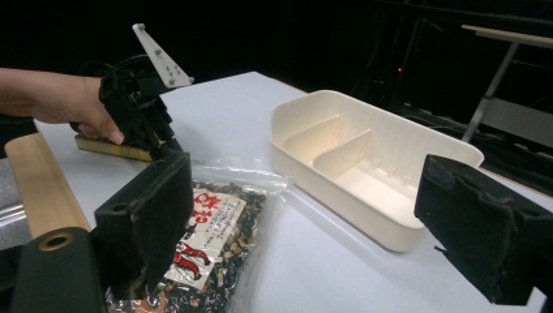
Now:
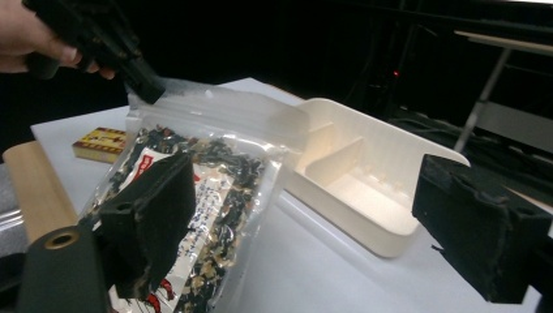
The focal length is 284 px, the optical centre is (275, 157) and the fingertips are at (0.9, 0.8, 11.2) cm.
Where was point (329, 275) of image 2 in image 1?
[339, 271]
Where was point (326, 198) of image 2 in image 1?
[335, 191]
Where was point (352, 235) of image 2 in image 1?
[362, 229]
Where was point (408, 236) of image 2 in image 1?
[420, 229]
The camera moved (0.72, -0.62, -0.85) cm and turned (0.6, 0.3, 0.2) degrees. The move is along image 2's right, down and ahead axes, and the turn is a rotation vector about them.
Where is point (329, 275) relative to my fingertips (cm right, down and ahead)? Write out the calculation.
Match in image 1: (339, 271)
Lens distortion: small
With the camera's turn undone = (339, 271) rotated by (-0.6, -0.3, -0.2) degrees = (338, 274)
Shift in x = 338 - 329 = 9 px, too small to triangulate
Estimated depth ~ 29.6 cm
Right of the camera ~ 5.7 cm
Down from the camera ~ 12.5 cm
From the fingertips = (right, down, depth) - fingertips = (5.7, 12.5, 29.6) - (0.9, 0.8, 11.2) = (4.8, 11.7, 18.4) cm
Is that point where the fingertips would close? no
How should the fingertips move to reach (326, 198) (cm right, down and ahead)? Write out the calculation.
Match in image 1: (335, 191)
Lens distortion: small
With the camera's turn undone = (335, 191) rotated by (-0.6, -0.3, -0.2) degrees = (334, 194)
Shift in x = 334 - 326 = 8 px, too small to triangulate
Estimated depth ~ 33.7 cm
Right of the camera = (x - centre x) * depth / focal length = (326 - 275) * 33.7 / 284 = 6.1 cm
Down from the camera = (y - centre y) * depth / focal length = (198 - 157) * 33.7 / 284 = 4.9 cm
From the fingertips = (right, down, depth) - fingertips = (6.1, 4.9, 33.7) - (0.9, 0.8, 11.2) = (5.2, 4.1, 22.5) cm
Is that point where the fingertips would close? no
